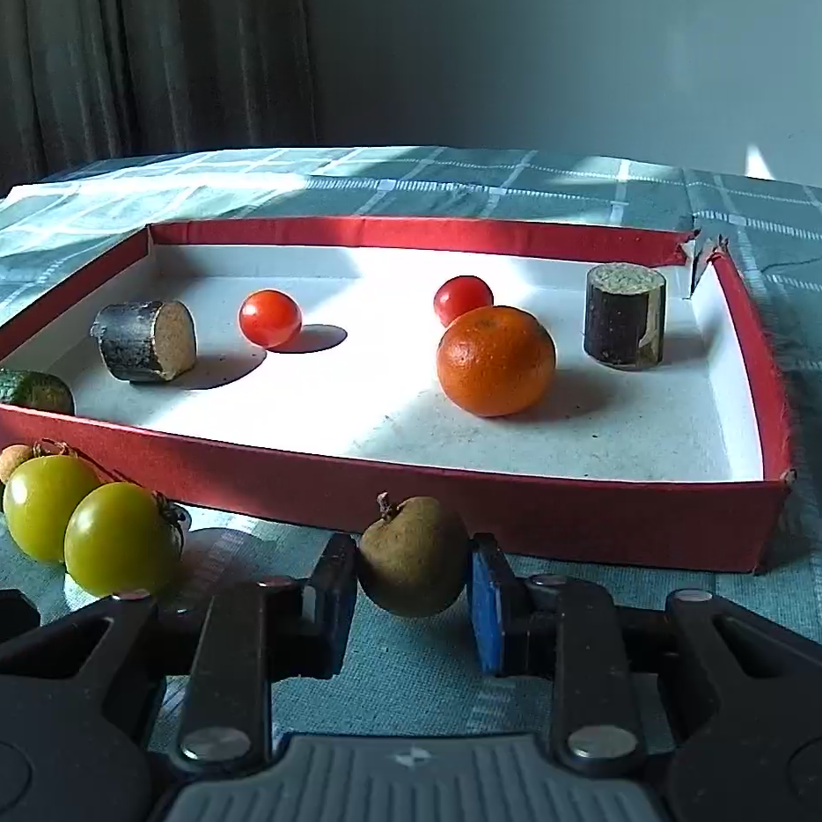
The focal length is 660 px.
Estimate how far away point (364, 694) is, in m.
0.15
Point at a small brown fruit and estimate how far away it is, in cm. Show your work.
Location: (414, 559)
Opposite edges: (408, 617), (418, 497)
Size in pixels = √((418 − 408)² + (617 − 497)²) = 120 px
Real size ≈ 2.6 cm
Depth = focal length × real size ÷ size in pixels = 660 × 2.6 ÷ 120 = 14.3 cm
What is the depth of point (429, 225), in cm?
33.2
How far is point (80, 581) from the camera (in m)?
0.17
